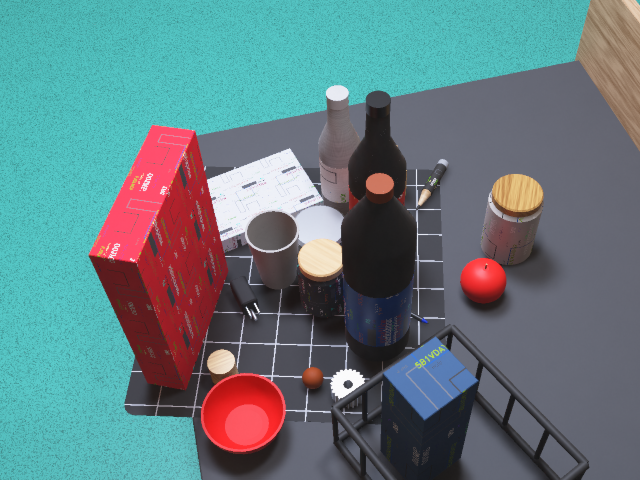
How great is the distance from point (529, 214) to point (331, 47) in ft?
5.20

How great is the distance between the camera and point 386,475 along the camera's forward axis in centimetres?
88.4

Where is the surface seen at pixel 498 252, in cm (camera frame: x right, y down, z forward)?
(25.4, 1.8, 114.8)

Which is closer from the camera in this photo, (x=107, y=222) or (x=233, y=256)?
(x=107, y=222)

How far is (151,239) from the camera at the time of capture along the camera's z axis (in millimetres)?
873

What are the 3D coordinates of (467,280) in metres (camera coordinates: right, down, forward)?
(0.202, 0.055, 1.103)

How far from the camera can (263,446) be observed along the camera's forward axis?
97.7 cm

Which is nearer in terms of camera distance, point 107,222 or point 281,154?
point 107,222

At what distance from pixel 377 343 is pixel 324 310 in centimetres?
10.0

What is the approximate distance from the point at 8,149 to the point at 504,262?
1.68 m

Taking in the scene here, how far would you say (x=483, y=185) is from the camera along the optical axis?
4.151 ft

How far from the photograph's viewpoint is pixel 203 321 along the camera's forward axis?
110.2 centimetres

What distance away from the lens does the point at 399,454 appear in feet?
3.10

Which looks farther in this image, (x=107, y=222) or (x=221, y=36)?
(x=221, y=36)

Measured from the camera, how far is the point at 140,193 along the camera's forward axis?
2.952 feet

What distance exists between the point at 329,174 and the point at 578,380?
0.44 m

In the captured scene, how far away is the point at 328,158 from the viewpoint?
113.4 centimetres
